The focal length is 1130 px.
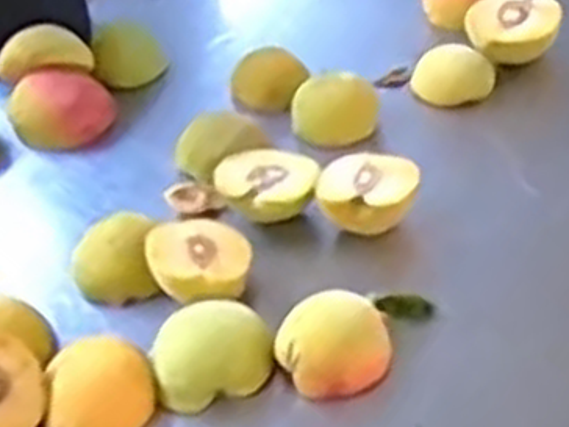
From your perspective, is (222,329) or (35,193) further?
(35,193)

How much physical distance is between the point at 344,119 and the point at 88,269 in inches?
8.53

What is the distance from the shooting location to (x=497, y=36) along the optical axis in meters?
0.831

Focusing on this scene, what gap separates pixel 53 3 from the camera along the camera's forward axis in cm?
94.3

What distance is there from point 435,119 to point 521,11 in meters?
0.112

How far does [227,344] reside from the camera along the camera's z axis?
2.053 ft

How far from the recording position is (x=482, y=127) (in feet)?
2.653

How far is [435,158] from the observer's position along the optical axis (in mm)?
792

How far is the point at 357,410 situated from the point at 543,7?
15.09 inches

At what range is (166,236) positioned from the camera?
680mm

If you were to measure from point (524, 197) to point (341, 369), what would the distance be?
204 millimetres

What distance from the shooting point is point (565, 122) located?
0.799 metres

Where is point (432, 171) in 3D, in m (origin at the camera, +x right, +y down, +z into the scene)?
(0.102, -0.029, 0.779)

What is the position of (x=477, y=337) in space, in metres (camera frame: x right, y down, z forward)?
(0.112, 0.072, 0.653)

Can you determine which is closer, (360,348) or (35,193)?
(360,348)

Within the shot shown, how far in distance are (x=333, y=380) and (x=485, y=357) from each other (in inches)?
3.53

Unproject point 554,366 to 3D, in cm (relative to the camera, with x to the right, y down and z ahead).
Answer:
(15.2, 8.7, 62.5)

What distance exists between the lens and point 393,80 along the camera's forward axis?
0.868 metres

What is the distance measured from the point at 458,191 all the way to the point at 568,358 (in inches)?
6.73

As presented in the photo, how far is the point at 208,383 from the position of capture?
62.6 centimetres
